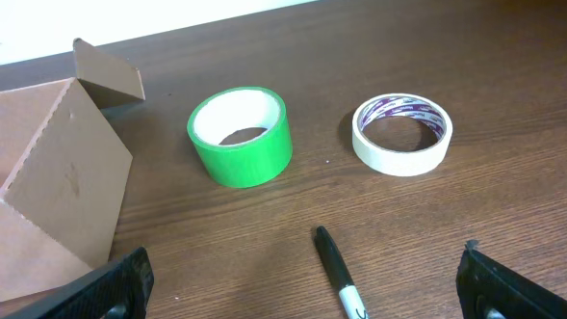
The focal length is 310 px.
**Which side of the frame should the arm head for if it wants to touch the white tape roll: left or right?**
right

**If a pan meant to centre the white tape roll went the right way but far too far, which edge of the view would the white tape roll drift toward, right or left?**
left

